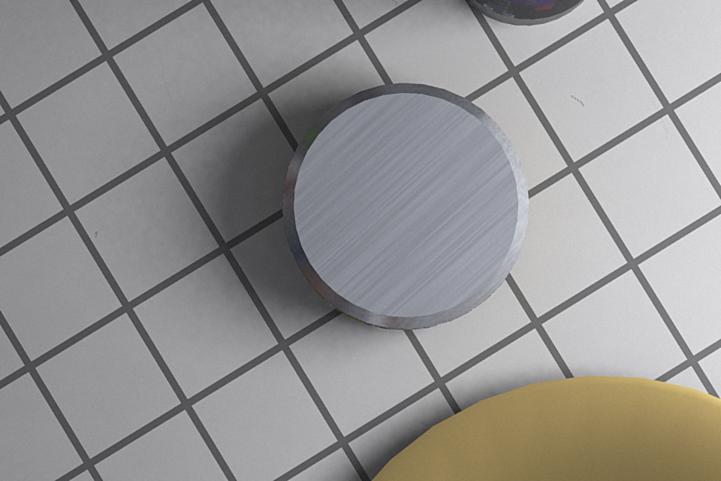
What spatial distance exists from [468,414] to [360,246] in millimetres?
72

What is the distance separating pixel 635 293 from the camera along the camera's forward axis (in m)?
0.751

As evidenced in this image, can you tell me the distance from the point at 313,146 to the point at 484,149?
0.058 m

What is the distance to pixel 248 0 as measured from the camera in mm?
755

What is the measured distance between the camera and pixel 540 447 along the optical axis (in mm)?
736

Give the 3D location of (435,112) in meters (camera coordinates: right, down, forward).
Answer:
(0.026, -0.044, 0.719)

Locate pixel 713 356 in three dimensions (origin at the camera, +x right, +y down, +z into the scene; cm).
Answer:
(12.7, 4.2, 75.0)

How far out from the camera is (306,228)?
716mm

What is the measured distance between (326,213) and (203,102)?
2.79 inches

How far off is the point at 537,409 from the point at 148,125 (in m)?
0.172

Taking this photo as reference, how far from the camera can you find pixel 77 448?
2.448 feet

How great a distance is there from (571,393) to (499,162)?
86 mm

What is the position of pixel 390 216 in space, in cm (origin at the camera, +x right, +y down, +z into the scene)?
(1.0, -0.8, 71.6)

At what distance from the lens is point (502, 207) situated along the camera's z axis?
717 millimetres

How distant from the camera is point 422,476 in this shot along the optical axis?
733 mm

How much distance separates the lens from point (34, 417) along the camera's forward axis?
747 millimetres

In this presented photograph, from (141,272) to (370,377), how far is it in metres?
0.090

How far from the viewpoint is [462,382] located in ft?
2.456
